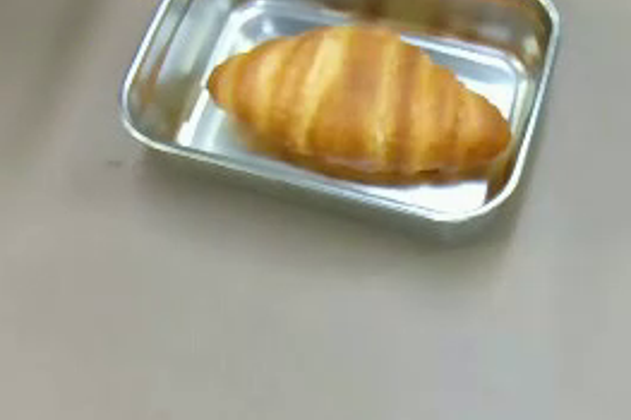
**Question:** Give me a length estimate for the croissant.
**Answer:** Approximately 13.0 cm

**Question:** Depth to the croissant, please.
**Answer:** Approximately 39.1 cm

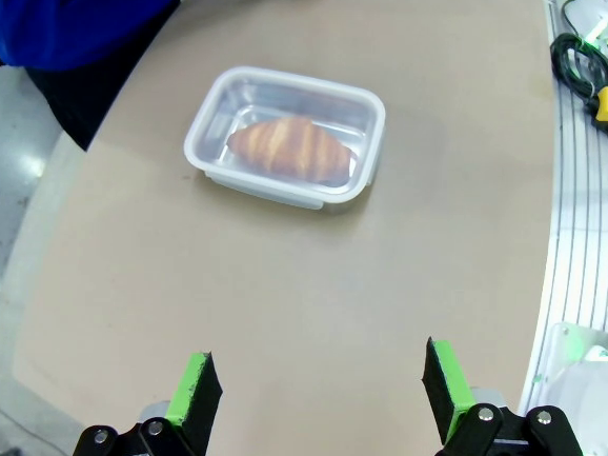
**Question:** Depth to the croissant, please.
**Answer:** Approximately 39.1 cm

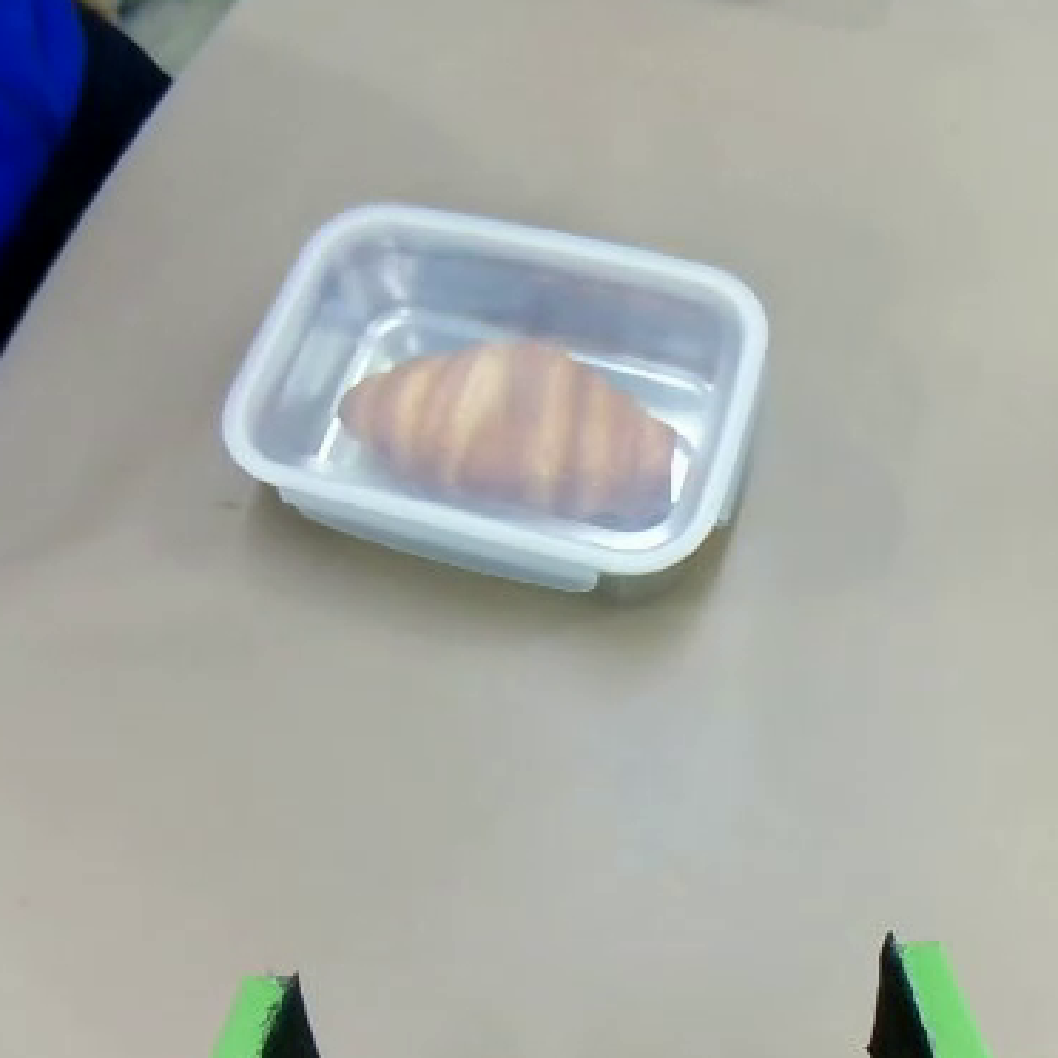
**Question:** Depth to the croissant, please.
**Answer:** Approximately 39.1 cm

